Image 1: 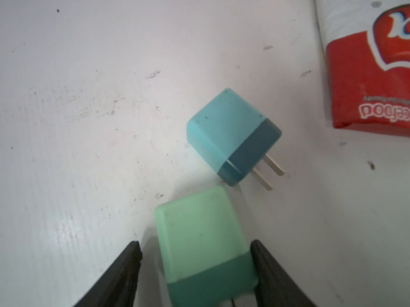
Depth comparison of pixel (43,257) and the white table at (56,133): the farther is the white table at (56,133).
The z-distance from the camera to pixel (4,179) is 4.0 inches.
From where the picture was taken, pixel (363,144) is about 5.5 inches away.
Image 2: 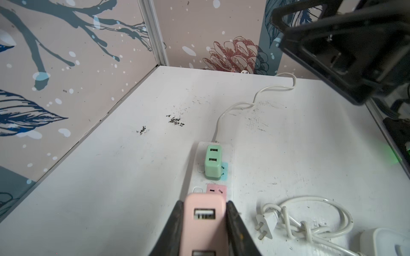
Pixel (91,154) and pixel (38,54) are 9.3 inches apart.
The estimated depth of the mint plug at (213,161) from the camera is 9.1 inches.
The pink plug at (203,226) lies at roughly 3.1 inches from the camera.
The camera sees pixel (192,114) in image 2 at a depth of 16.4 inches.
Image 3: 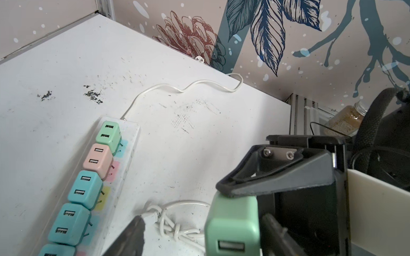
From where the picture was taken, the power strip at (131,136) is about 13.7 inches away.
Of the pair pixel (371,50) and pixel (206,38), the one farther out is pixel (206,38).
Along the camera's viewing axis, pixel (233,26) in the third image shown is 20.2 inches out.
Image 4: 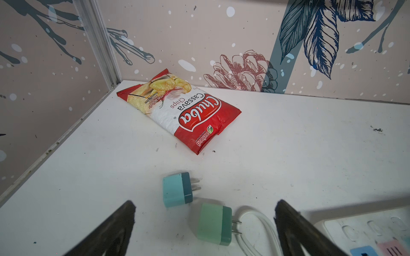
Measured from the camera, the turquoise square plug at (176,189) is 8.8 inches away.
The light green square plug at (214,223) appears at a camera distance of 7.7 inches.
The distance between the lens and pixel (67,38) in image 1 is 5.6 inches.
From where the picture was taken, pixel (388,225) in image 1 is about 4.8 inches away.
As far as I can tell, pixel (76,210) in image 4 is 8.7 inches from the camera.
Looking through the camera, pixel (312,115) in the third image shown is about 22.3 inches away.
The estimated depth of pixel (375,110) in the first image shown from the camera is 4.7 inches.
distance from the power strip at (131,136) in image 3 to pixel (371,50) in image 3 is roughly 23.6 inches
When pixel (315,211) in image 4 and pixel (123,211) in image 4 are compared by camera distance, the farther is pixel (315,211) in image 4.
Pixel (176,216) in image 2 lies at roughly 3.0 inches from the camera.
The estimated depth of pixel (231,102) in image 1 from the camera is 4.2 inches.
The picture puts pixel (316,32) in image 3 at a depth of 17.8 inches.
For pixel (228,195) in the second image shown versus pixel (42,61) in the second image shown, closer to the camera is pixel (228,195) in the second image shown.
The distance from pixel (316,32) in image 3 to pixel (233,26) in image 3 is 8.5 inches.
